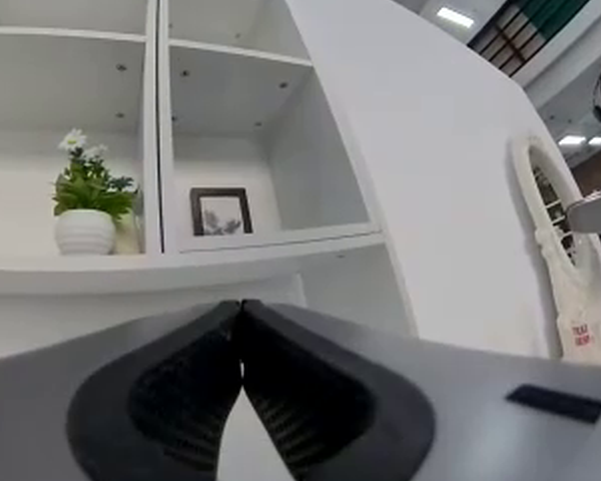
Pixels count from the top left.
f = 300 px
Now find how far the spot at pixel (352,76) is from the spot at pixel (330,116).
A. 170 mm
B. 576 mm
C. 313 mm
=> B. 576 mm
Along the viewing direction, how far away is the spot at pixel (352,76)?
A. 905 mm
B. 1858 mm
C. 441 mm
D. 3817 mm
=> A. 905 mm
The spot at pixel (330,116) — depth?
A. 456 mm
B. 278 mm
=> A. 456 mm
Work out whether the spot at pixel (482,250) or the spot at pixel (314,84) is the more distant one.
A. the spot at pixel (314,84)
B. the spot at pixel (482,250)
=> B. the spot at pixel (482,250)
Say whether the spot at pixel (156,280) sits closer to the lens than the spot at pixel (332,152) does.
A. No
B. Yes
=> B. Yes
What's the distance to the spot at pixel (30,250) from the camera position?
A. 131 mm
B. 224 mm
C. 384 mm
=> C. 384 mm
